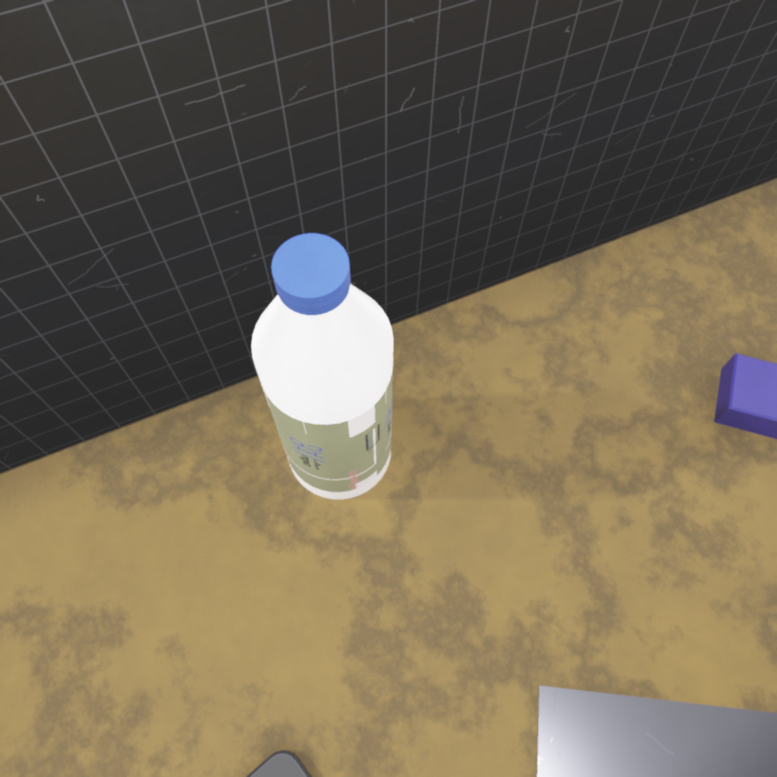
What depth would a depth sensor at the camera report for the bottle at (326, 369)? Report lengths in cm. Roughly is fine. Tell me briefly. Approximately 32 cm.
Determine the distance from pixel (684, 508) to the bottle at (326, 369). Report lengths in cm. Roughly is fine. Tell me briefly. Around 27 cm, point to point.
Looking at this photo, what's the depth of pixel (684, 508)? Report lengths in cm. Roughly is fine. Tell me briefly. Looks like 46 cm.
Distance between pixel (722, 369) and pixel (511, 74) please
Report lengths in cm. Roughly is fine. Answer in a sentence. I get 25 cm.
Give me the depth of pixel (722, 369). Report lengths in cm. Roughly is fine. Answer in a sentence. It's 50 cm away.
